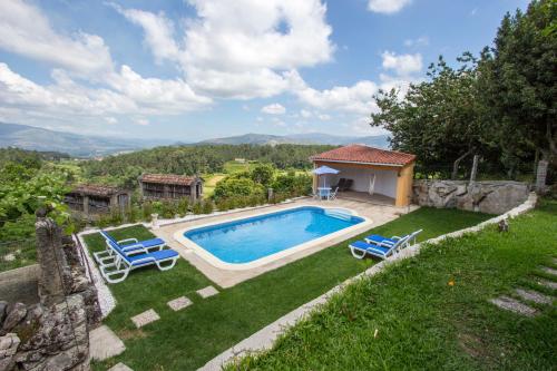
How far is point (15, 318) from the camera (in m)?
2.794
